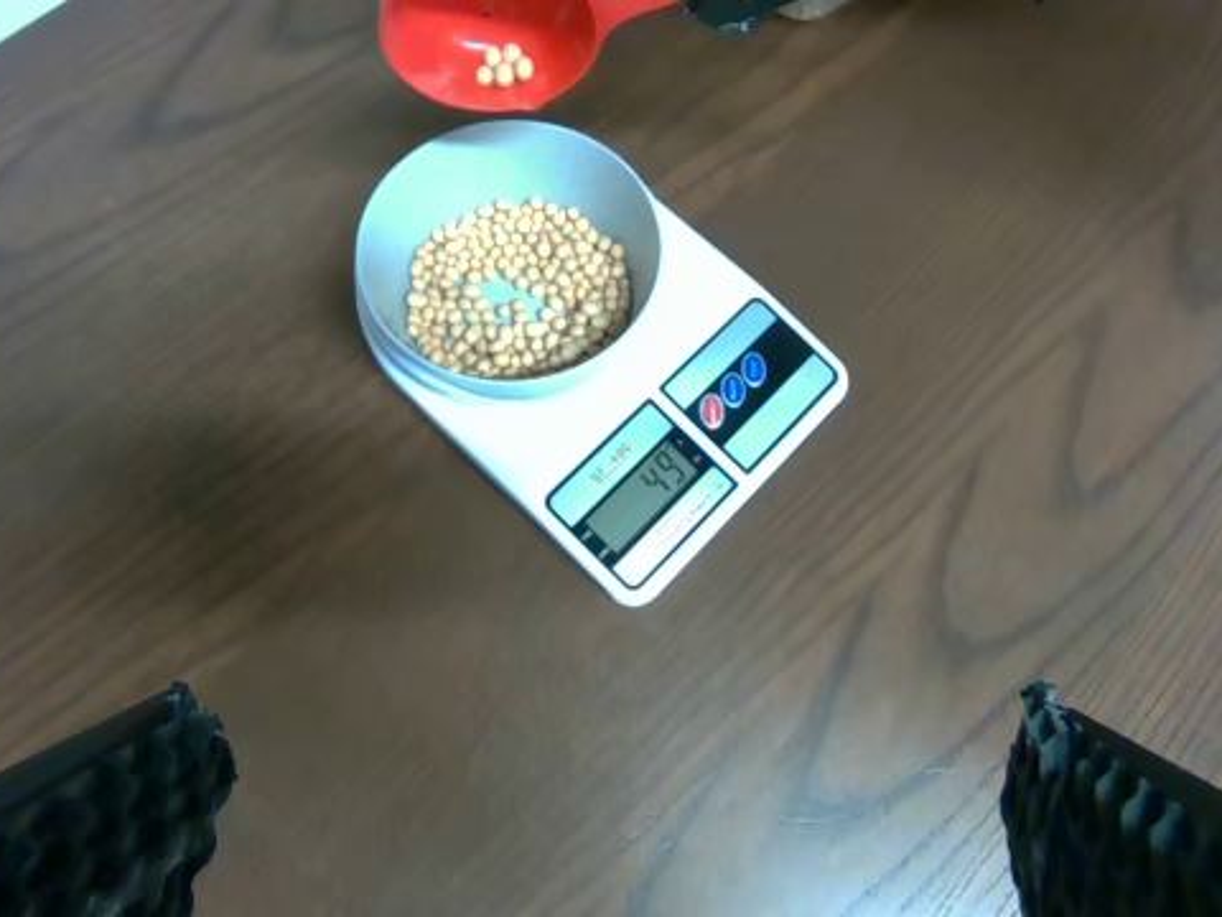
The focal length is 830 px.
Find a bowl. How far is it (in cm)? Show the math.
Position in the image: (502, 365)
Opposite edges: (357, 258), (658, 258)
Apparent size = 658 − 357 = 301 px
Physical size ≈ 12.0 cm
Depth = focal length × physical size / apparent size = 830 × 12.0 / 301 = 33.1 cm
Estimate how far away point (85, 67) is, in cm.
44.3
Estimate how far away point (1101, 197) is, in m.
0.45
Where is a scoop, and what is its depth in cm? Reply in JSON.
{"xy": [482, 47], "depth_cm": 25.7}
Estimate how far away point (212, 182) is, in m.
0.42
